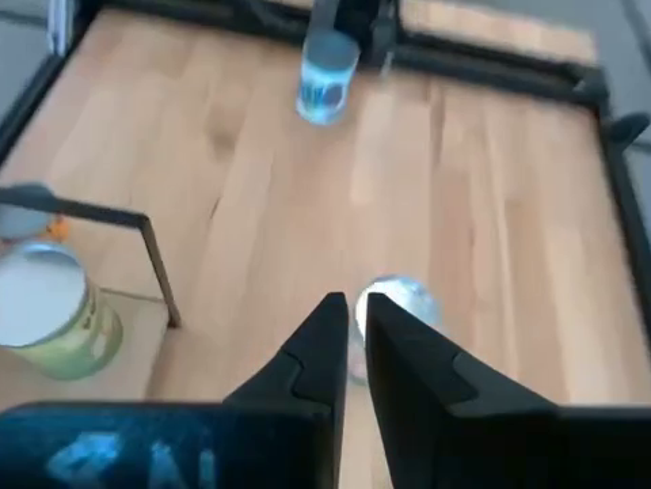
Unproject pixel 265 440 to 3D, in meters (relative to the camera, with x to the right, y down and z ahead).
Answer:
(-0.005, 0.015, 0.034)

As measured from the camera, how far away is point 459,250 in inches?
19.49

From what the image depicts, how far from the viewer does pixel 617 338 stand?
0.472 meters

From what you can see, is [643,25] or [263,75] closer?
[263,75]

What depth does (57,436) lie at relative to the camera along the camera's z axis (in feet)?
0.109

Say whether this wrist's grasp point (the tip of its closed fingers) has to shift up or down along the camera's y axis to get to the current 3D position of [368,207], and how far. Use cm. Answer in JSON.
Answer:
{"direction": "up", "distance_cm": 6.0}

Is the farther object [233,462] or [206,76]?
[206,76]

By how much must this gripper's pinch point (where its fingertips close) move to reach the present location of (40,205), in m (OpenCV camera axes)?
(-0.170, -0.040, 0.134)

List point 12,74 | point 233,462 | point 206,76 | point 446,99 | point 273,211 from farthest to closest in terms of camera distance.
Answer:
point 12,74 → point 446,99 → point 206,76 → point 273,211 → point 233,462

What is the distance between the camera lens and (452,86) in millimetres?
628

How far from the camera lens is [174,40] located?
0.587m

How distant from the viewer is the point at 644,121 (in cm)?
61.1

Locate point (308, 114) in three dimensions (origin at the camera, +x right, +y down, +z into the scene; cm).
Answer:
(-2.2, -16.1, 54.6)

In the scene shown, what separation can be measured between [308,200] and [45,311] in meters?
0.295

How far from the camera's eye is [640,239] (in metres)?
0.528

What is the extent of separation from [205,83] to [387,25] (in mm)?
256

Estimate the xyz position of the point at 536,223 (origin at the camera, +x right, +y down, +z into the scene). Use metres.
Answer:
(0.251, -0.025, 0.531)

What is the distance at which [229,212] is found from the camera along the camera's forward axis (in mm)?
471

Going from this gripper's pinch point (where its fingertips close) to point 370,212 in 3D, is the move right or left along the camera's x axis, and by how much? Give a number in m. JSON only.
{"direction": "right", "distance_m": 0.045}

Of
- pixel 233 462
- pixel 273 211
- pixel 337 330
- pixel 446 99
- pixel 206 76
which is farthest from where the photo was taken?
pixel 446 99

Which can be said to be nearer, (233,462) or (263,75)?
(233,462)

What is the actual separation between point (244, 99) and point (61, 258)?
34.7 cm

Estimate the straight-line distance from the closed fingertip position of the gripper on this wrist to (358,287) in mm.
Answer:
346

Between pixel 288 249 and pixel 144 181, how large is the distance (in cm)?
17.6

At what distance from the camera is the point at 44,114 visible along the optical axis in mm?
495

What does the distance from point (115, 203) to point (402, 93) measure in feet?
1.297

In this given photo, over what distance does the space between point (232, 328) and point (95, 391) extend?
4.98 inches
